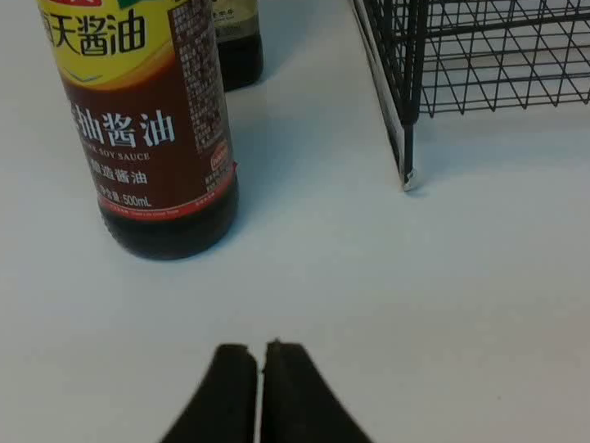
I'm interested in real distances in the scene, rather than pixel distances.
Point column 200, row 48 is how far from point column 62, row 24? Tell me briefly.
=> 0.05 m
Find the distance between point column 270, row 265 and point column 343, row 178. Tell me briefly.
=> Best guess: 0.07 m.
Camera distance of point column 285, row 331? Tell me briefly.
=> Around 0.30 m.
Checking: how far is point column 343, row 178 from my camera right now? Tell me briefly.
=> 0.38 m or so.
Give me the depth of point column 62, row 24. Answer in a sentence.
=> The depth is 0.26 m.
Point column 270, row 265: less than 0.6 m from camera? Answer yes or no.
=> yes
